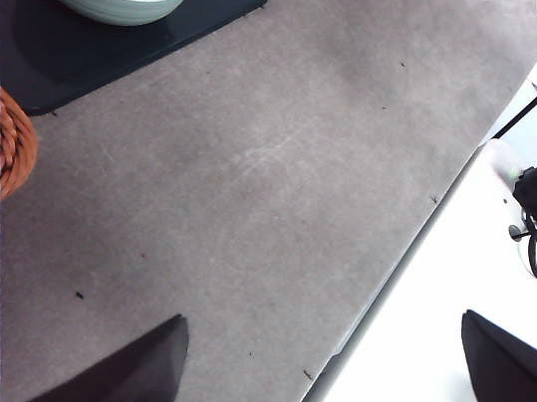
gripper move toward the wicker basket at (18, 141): Left: 6.1 inches / up: 1.1 inches / forward: 4.7 inches.
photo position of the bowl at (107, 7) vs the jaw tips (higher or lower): Higher.
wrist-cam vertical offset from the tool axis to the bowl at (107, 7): Up: 3.7 inches.
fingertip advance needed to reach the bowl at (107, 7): 8.4 inches.
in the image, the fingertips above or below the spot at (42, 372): Above.
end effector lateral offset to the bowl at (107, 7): Left: 5.6 inches.
